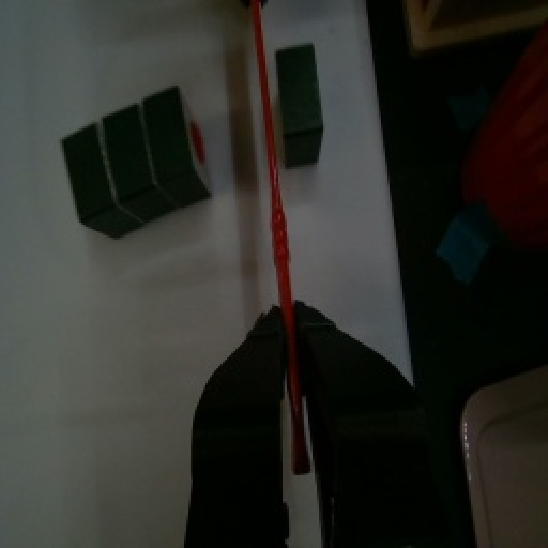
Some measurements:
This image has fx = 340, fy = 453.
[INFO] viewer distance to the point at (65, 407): 18 cm
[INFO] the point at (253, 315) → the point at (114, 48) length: 14 cm
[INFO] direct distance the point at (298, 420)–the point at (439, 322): 11 cm
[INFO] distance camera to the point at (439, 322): 18 cm
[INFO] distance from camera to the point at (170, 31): 19 cm
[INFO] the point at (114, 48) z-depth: 20 cm
